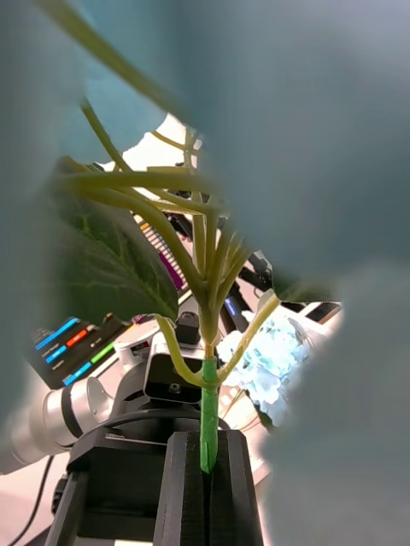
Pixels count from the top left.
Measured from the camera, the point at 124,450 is 0.2 metres away.
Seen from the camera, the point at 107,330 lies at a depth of 1.9 metres.
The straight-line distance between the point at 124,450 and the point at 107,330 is 1.8 metres.
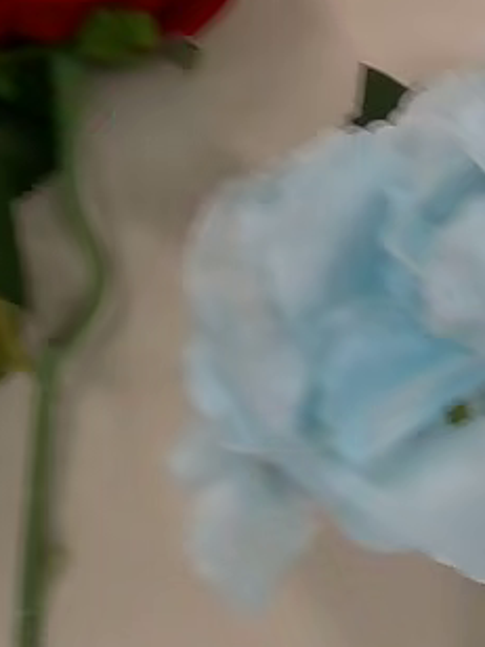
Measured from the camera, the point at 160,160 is 0.2 metres away.
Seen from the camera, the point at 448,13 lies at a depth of 0.2 metres.
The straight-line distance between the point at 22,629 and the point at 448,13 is 0.2 metres.
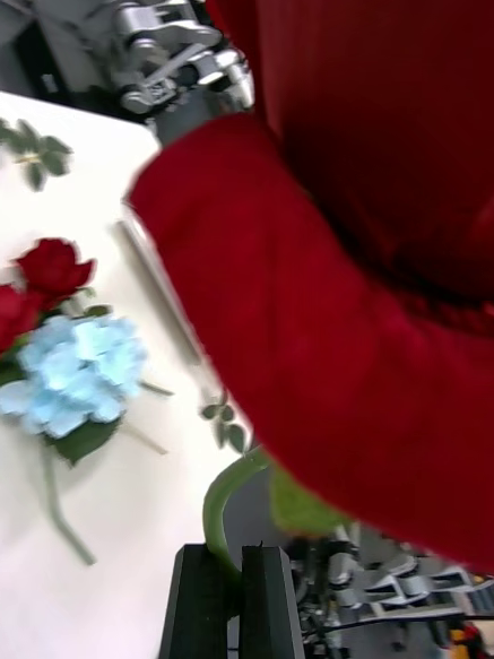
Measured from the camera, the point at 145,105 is 2.2 metres away.
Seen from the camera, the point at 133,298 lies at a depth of 0.7 metres.
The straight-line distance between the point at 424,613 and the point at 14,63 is 3.9 metres.
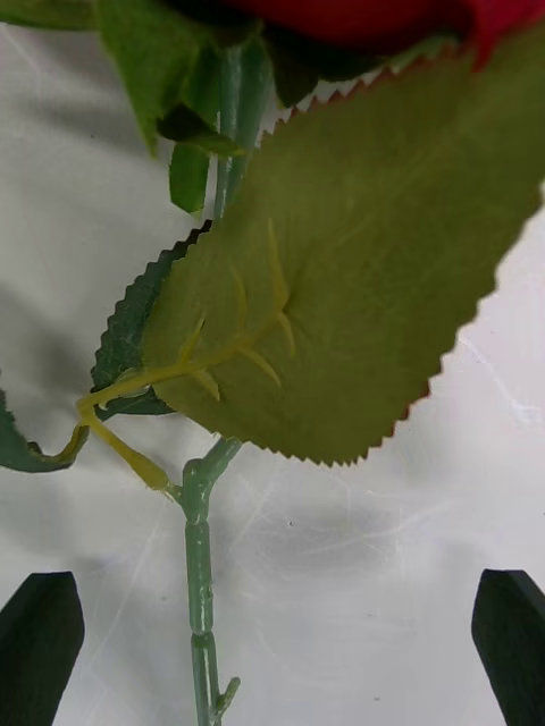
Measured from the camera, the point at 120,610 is 0.1 metres away.
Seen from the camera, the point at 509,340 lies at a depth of 0.1 metres.
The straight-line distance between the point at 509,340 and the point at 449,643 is 0.1 metres.
